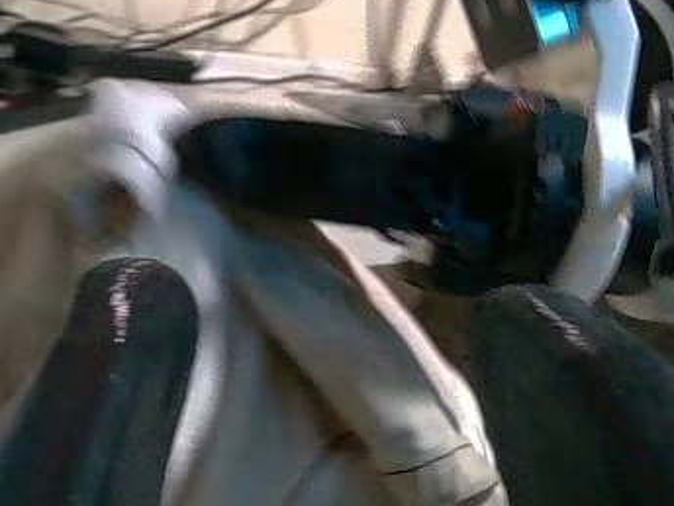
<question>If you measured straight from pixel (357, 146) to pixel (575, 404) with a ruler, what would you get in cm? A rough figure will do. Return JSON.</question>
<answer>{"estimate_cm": 14}</answer>
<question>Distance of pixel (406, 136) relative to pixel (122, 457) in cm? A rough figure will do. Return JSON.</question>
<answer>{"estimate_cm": 15}</answer>
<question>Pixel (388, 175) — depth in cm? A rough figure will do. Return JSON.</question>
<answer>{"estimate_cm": 21}</answer>
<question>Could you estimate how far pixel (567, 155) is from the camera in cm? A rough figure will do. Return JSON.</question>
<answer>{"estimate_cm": 20}</answer>
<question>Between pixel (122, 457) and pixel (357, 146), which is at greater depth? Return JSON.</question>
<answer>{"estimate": "pixel (357, 146)"}</answer>
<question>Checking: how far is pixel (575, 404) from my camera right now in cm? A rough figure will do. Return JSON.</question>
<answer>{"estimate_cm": 8}</answer>
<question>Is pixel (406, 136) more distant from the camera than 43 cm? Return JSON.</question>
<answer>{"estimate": false}</answer>
